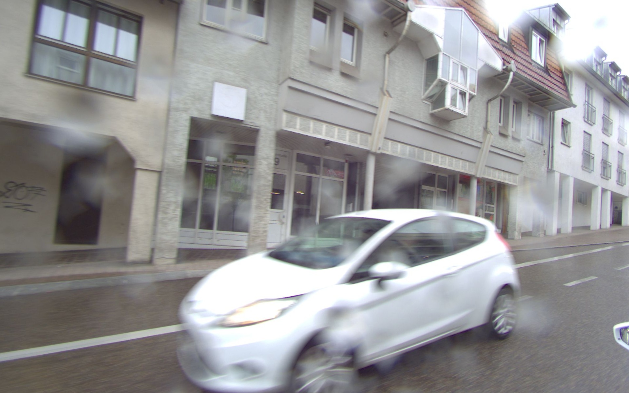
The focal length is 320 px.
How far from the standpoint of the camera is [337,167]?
485 inches

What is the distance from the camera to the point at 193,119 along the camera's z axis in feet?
27.2

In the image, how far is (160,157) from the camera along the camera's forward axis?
779 cm

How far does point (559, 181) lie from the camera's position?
1770cm

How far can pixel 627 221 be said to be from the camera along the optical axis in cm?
2475

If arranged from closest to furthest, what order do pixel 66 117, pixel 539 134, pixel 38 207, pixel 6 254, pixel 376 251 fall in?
1. pixel 376 251
2. pixel 66 117
3. pixel 6 254
4. pixel 38 207
5. pixel 539 134

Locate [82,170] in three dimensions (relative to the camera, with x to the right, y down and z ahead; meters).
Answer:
(-6.80, -0.80, 9.36)

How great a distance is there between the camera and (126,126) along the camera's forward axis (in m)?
7.39

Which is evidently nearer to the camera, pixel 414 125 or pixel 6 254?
pixel 6 254

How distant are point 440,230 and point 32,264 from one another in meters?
10.6

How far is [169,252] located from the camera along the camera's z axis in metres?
7.58

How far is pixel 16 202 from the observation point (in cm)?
865

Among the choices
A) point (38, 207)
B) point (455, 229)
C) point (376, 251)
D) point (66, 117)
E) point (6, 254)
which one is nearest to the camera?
point (455, 229)

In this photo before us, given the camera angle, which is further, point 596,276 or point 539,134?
point 539,134

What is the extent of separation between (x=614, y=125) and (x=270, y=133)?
25.9 metres

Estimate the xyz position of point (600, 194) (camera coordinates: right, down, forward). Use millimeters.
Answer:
(18803, -281, 21339)

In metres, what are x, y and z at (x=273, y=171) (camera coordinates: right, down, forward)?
(-1.45, -0.87, 10.64)

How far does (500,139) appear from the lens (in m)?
13.5

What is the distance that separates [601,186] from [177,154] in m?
26.0

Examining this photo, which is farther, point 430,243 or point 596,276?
point 596,276

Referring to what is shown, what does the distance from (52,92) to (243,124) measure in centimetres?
396

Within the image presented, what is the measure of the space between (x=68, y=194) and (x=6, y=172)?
1432mm

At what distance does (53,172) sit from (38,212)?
1.12 metres
